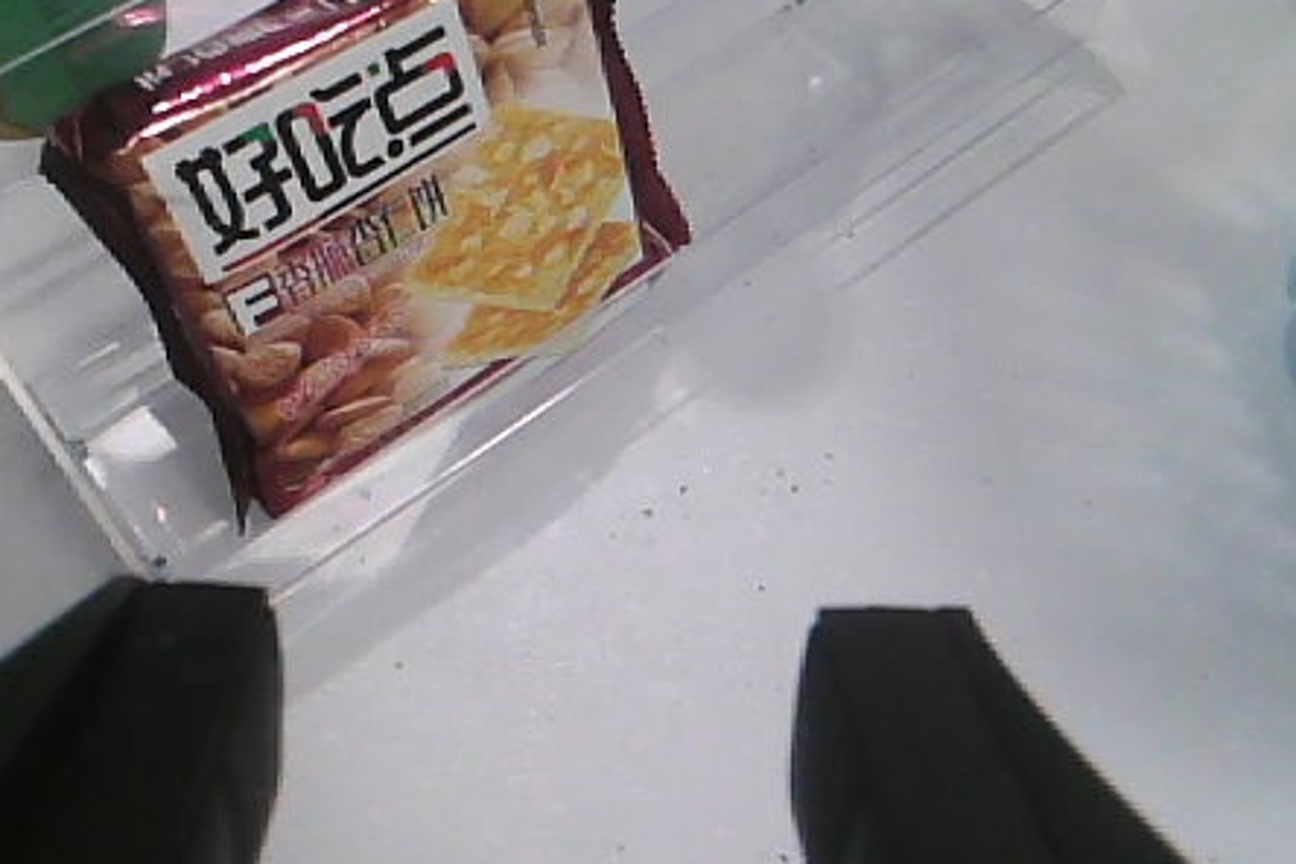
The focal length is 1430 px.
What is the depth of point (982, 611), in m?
0.371
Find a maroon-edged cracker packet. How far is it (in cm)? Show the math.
Pixel: (369, 199)
Endpoints: (159, 320), (622, 60)
Span in the image = √((622 - 159)² + (320 - 60)²) = 531 px
Physical span ≈ 13.3 cm
Distance = focal length · physical span / span in the image = 1430 · 13.3 / 531 = 35.8 cm
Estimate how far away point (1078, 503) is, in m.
0.387
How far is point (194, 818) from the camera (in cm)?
8.8
